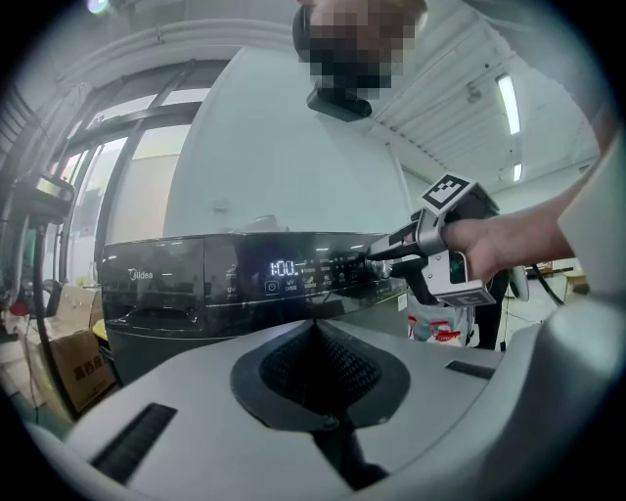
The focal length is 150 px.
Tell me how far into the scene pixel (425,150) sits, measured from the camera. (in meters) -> 2.194 m
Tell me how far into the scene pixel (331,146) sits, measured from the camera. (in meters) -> 1.363 m
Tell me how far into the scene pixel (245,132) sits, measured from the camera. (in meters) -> 1.043 m
